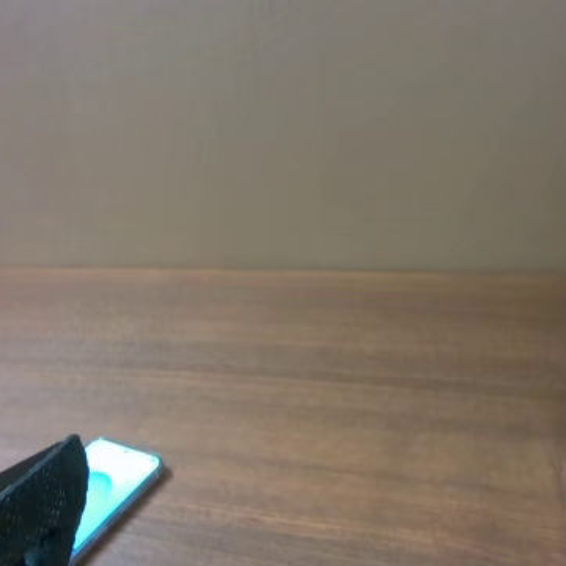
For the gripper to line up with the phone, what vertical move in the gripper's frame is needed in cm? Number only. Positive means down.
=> 18.9
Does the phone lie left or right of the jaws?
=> left
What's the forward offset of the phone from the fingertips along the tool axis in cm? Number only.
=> 18.8
